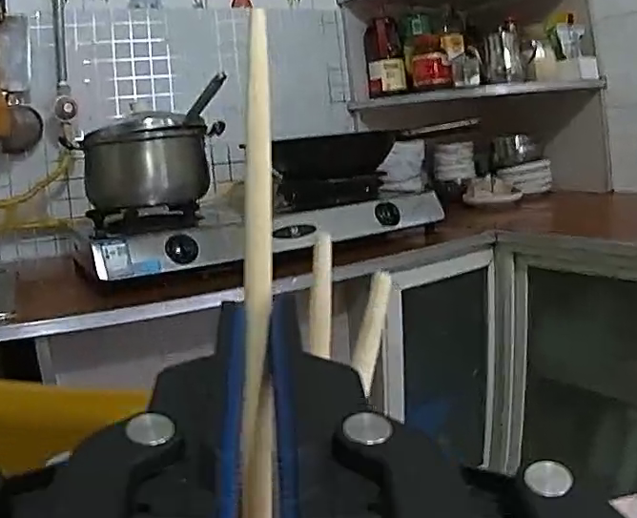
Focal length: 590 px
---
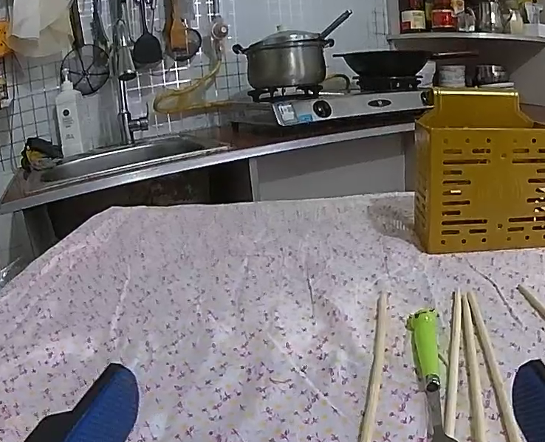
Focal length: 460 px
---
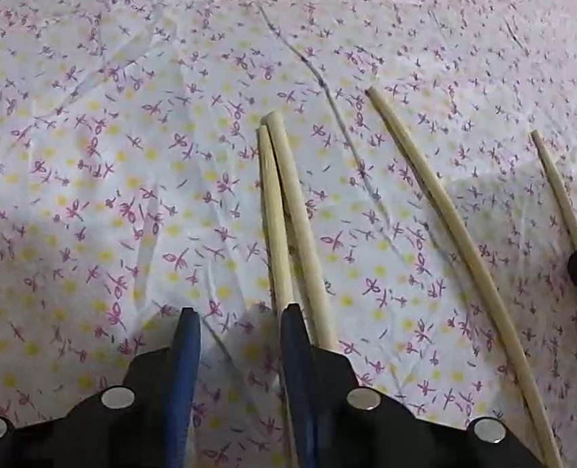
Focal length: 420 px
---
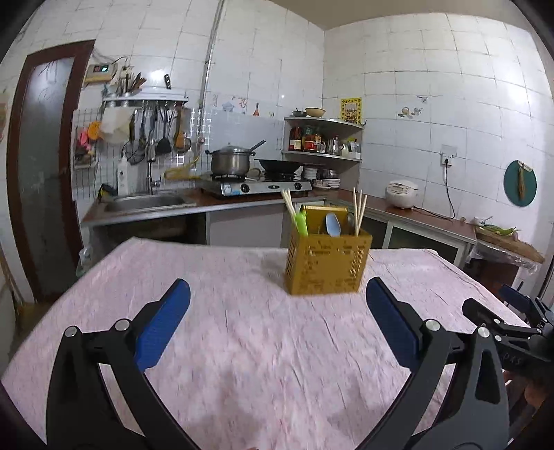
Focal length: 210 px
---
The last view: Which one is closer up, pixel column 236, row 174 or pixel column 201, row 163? Pixel column 236, row 174
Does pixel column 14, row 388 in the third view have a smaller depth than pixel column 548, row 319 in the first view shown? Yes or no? Yes
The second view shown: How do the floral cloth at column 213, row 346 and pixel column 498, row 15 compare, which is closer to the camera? The floral cloth at column 213, row 346
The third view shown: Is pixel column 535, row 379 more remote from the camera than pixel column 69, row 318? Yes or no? Yes
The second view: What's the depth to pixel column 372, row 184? 56 in
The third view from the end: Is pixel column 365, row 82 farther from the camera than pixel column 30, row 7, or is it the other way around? Pixel column 365, row 82
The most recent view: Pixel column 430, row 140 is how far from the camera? 52 in
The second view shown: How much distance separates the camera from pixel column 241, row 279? 17 in
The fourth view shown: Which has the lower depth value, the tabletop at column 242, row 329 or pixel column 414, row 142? The tabletop at column 242, row 329
